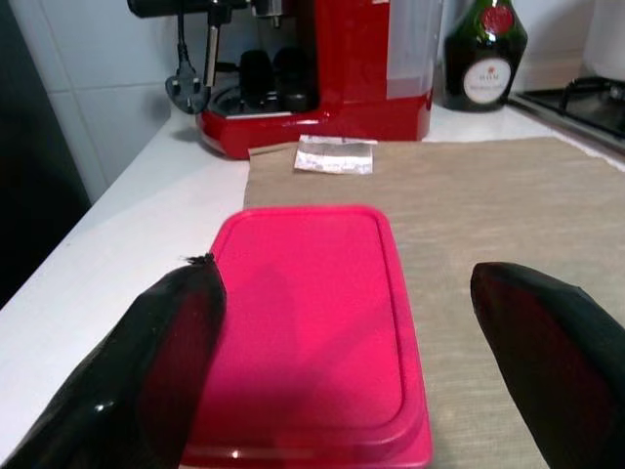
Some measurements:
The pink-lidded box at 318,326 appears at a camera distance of 112mm.
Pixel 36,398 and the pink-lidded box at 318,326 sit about 151mm from each other.
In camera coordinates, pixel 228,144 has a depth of 399mm.
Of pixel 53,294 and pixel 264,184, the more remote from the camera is pixel 264,184.
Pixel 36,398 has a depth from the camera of 178mm.
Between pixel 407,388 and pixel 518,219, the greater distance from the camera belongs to pixel 518,219.
